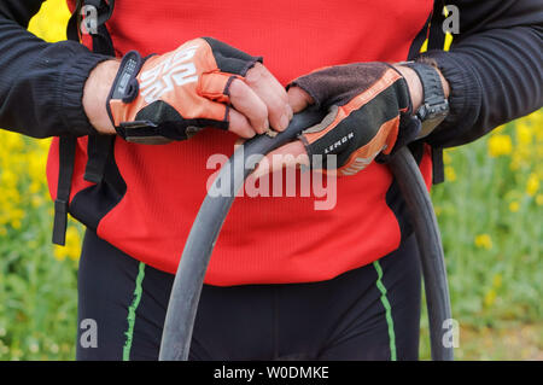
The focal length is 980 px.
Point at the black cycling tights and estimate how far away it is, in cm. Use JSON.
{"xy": [251, 313], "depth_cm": 111.8}
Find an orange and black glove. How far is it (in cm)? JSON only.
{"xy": [175, 91], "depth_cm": 95.3}
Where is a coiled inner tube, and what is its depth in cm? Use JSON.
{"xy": [222, 206], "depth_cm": 93.0}
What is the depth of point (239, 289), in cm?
111.4
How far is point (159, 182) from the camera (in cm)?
108.1
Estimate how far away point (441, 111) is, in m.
1.069
